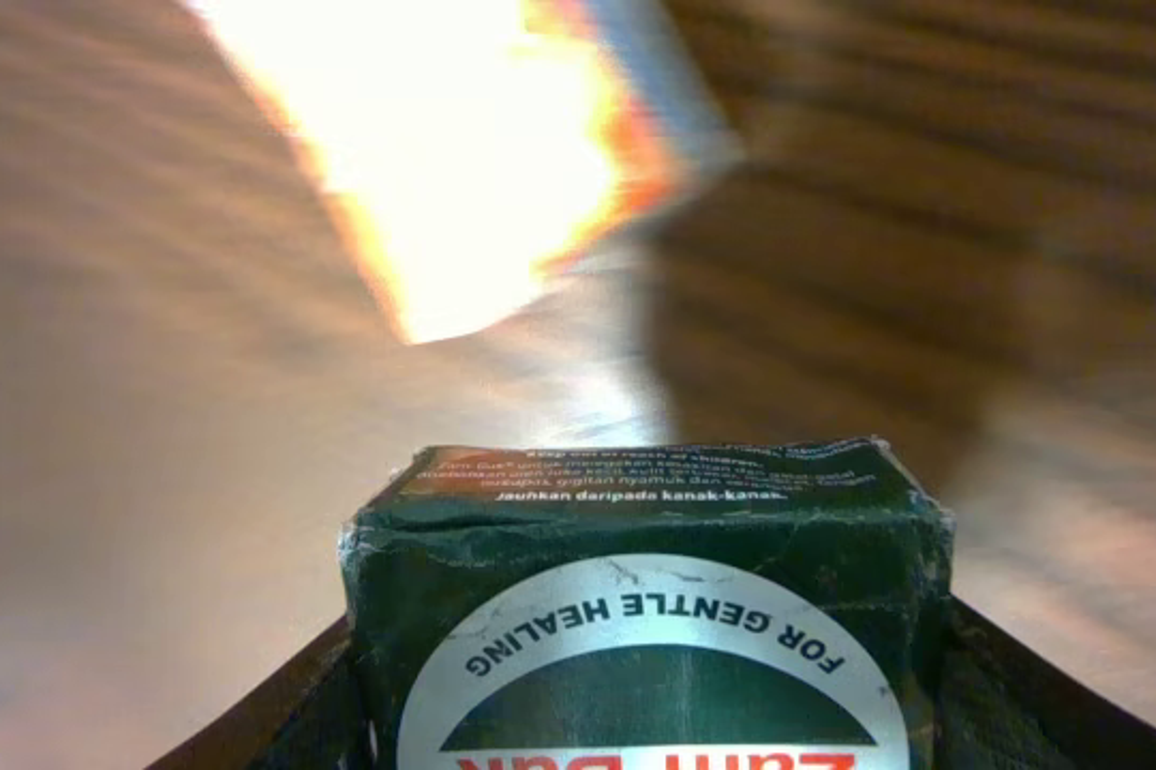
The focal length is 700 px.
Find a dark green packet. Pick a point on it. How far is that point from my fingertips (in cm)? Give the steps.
Where the fingertips would meet: pixel (624, 637), depth ≈ 9.5 cm
Dark green packet: pixel (662, 608), depth ≈ 6.8 cm
Forward = object depth - fingertip depth = 6.8 - 9.5 = -2.7 cm
Right of the fingertips ≈ 0.4 cm
Down from the fingertips ≈ -1.3 cm
Total distance = sqrt(forward^2 + right^2 + down^2) = sqrt((-2.7)^2 + 0.4^2 + (-1.3)^2) = 3.0 cm
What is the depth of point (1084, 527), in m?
0.11
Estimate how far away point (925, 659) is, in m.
0.07
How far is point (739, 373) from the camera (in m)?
0.12
